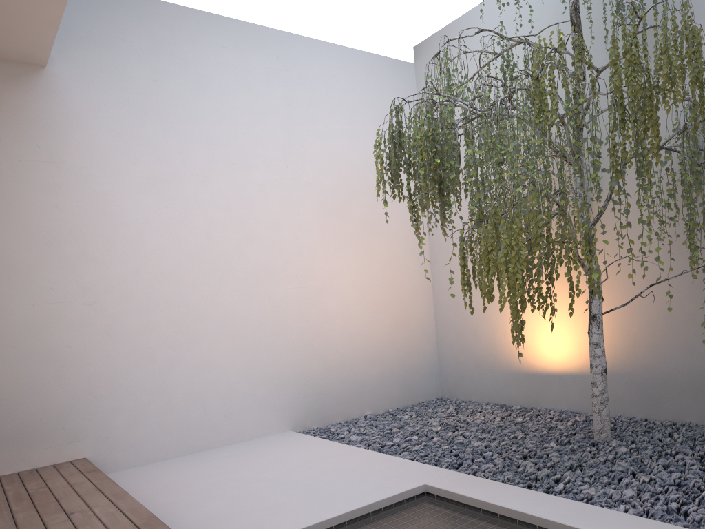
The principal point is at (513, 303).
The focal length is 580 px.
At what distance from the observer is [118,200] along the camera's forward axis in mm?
3840

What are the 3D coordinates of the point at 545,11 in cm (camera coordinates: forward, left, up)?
(434, -18, 219)

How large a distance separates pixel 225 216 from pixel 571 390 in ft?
9.58

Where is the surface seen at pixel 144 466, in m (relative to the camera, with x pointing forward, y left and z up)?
(3.85, 2.45, -1.08)

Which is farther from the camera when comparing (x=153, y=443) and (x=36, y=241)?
(x=153, y=443)

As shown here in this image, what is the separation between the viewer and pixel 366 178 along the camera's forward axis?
5139 mm

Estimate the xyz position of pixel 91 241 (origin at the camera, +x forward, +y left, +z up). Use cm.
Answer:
(373, 274, 40)

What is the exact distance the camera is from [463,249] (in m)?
2.98

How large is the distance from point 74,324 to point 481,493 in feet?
9.54

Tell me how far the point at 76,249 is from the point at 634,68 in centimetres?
356

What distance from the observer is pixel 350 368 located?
4.96 m

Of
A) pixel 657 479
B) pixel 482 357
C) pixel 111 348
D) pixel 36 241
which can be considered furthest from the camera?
pixel 482 357

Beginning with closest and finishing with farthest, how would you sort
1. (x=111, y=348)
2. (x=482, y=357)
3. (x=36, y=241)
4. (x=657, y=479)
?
(x=657, y=479) < (x=36, y=241) < (x=111, y=348) < (x=482, y=357)

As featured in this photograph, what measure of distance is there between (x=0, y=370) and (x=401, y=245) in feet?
9.59

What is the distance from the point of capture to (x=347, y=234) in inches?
196

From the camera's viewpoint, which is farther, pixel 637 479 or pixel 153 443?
pixel 153 443

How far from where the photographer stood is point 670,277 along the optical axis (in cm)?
338

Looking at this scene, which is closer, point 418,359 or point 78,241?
point 78,241

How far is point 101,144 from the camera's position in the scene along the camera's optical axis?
3.79 m

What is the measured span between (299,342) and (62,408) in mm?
1546

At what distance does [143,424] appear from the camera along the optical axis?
389 cm

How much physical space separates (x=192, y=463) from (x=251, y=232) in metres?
1.72

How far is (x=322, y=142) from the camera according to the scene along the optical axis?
4.86 m
